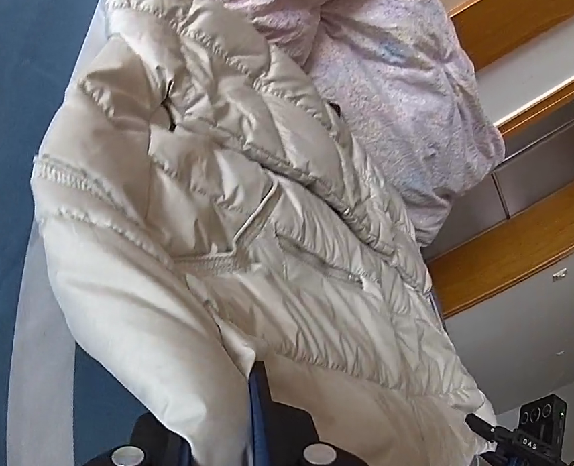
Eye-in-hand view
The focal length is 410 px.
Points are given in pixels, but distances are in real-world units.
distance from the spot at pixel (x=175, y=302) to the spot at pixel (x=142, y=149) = 10.6 centimeters.
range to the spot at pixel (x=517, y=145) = 144.9 centimeters.
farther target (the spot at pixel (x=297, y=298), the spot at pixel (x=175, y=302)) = The spot at pixel (x=297, y=298).
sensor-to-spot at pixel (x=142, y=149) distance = 19.2 centimeters.
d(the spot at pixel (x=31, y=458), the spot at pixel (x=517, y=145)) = 173.9 centimeters.
